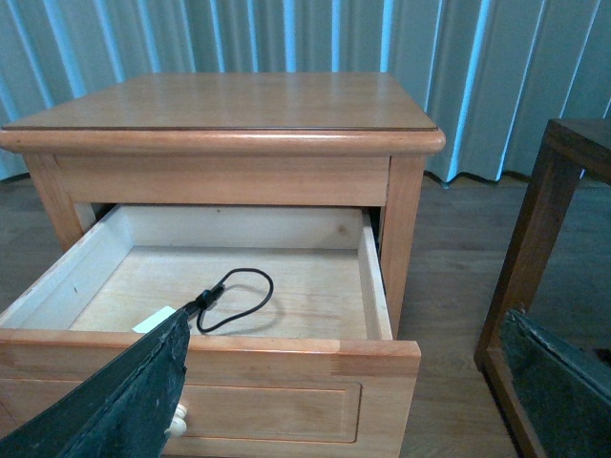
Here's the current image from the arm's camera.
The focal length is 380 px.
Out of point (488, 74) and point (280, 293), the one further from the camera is point (488, 74).
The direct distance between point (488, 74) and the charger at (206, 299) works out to 1234 mm.
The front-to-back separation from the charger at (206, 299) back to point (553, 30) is 722 mm.
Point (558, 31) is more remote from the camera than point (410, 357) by 917 mm.
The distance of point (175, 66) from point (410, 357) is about 1317 mm.
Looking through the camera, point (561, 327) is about 813 mm away.
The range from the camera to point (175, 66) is 1279 mm.
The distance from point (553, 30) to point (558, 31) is 18 mm.
